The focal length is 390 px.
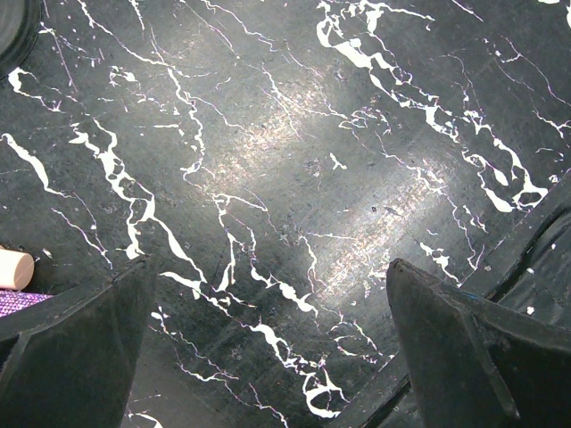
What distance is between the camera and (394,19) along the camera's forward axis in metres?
0.296

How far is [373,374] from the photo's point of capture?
28.5cm

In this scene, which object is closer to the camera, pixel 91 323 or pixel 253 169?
pixel 91 323

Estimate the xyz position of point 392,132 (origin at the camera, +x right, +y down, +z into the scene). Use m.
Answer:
(0.080, -0.061, 0.292)

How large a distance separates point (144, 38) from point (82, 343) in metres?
0.253

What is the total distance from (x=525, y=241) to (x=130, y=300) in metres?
0.296

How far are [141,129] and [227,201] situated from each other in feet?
0.267

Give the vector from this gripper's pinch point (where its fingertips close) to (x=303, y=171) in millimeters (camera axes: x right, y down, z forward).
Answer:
(19, -50, 137)

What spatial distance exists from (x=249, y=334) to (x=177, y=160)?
0.137 m

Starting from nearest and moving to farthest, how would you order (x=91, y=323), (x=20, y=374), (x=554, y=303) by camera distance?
(x=20, y=374) < (x=91, y=323) < (x=554, y=303)

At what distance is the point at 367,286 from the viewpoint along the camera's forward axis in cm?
28.7

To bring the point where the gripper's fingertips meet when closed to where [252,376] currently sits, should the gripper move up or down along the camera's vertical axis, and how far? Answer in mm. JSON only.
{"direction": "down", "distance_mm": 99}

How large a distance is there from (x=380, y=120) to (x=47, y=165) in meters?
0.245

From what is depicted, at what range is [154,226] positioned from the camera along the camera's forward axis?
0.276 meters

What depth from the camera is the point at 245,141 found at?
0.930ft

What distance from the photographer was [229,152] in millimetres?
282

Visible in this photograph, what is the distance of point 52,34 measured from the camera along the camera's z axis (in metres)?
0.275

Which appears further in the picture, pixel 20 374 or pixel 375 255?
pixel 375 255

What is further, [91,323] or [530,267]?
[530,267]

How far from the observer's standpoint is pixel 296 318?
0.924 ft

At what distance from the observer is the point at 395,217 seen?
290mm

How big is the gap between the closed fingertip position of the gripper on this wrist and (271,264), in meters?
0.134

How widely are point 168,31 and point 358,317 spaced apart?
253 millimetres

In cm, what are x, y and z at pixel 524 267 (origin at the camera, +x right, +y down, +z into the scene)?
(18.5, 4.2, 30.0)

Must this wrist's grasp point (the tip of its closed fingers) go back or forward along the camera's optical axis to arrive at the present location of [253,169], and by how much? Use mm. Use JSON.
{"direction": "forward", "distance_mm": 134}

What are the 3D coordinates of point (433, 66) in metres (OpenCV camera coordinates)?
(0.113, -0.113, 0.297)

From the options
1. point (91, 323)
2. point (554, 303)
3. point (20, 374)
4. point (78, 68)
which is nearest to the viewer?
point (20, 374)
